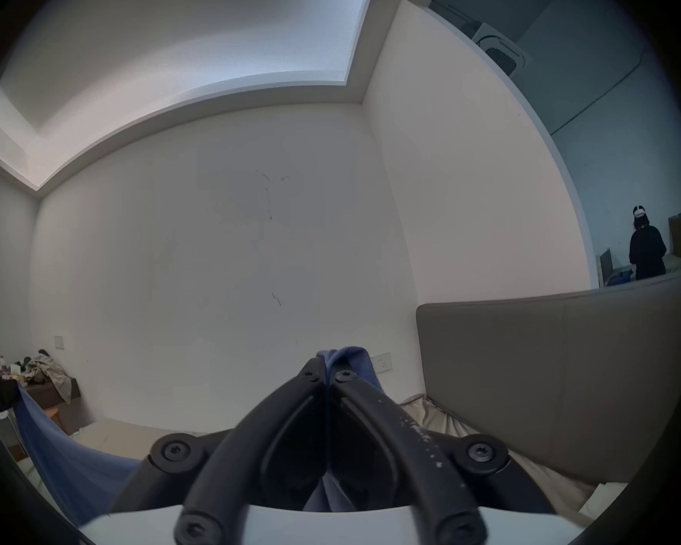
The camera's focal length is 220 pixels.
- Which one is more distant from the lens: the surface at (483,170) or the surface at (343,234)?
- The surface at (343,234)
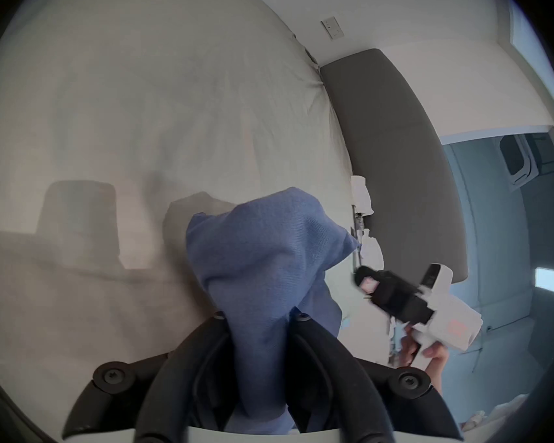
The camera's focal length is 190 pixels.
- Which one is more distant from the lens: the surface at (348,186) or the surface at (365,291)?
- The surface at (348,186)
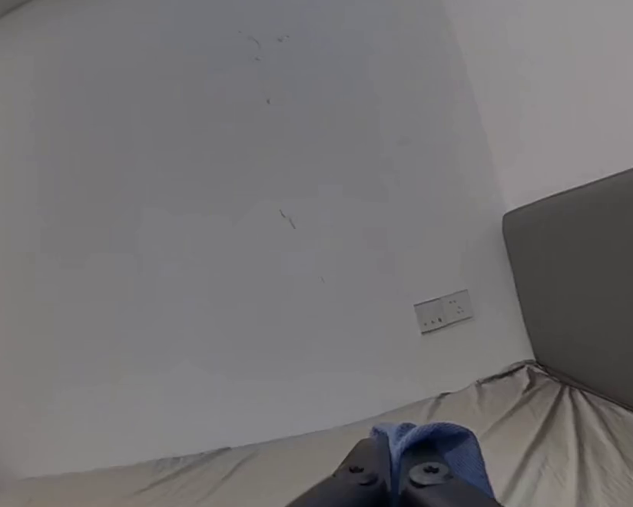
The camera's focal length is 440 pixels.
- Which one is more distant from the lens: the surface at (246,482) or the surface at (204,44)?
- The surface at (204,44)
